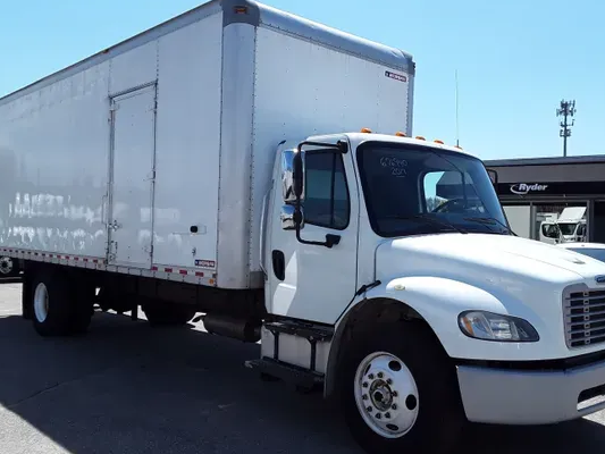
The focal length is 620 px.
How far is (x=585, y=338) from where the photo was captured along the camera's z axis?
13.4 feet

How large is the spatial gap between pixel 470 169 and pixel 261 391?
122 inches

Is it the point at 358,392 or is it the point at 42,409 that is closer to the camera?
the point at 358,392

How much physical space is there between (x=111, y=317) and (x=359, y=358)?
843 centimetres

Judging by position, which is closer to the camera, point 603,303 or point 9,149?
point 603,303

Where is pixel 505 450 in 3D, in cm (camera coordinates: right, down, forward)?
(157, 172, 476)

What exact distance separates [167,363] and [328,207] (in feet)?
12.5

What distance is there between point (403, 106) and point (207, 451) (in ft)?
14.3

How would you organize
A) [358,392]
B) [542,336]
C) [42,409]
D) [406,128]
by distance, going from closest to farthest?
[542,336], [358,392], [42,409], [406,128]

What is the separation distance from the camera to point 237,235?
5.72 m

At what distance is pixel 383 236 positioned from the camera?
476 cm

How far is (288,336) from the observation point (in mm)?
5334

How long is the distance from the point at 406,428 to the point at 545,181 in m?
16.7

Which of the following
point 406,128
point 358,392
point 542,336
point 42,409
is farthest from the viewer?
point 406,128

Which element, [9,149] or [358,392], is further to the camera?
[9,149]

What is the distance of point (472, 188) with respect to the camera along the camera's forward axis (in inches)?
218

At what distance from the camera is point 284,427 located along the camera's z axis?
5.32 meters

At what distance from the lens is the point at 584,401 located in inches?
161

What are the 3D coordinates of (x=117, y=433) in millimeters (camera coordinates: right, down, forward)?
(-1520, 1694, 5126)

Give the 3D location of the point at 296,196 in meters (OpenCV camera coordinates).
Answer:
(-0.04, -0.23, 4.87)

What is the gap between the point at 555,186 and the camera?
19209mm

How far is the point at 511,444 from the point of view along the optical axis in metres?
4.89

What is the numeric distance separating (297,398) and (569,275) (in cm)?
315
